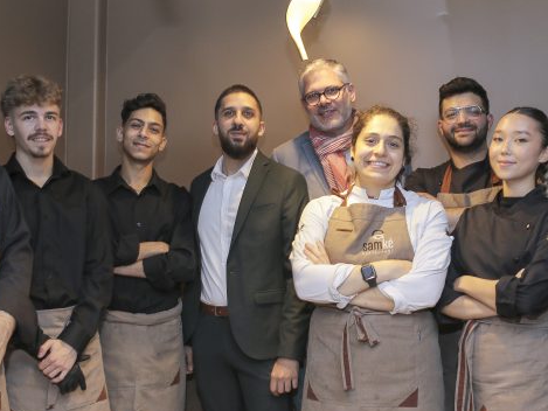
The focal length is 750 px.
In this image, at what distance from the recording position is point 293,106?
3516mm

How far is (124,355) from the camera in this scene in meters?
2.89

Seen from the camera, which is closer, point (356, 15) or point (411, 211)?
point (411, 211)

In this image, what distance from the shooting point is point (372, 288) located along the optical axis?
2.38 meters

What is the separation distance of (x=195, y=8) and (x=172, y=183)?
928mm

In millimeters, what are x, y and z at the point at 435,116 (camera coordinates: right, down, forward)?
(730, -404, 3382)

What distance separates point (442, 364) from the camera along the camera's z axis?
2.65 meters

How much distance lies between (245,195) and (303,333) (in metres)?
0.57

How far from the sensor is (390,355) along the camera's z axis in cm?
239

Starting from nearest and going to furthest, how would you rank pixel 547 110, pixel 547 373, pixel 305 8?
pixel 547 373
pixel 305 8
pixel 547 110

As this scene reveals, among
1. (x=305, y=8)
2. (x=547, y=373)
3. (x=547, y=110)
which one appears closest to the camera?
(x=547, y=373)

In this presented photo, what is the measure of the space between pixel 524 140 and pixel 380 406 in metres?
0.98

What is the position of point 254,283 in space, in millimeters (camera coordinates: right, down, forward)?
(-74, 293, 2824)

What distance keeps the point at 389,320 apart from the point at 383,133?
0.62 meters

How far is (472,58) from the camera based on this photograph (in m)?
3.36

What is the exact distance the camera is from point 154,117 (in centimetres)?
308

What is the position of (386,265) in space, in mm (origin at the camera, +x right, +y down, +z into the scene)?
(358, 192, 2377)

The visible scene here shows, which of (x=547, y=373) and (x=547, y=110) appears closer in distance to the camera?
(x=547, y=373)

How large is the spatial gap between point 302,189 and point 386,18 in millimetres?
1037

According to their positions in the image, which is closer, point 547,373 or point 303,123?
point 547,373

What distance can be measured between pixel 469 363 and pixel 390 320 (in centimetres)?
28

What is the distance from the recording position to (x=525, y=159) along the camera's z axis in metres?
2.40

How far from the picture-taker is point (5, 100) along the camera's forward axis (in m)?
2.77
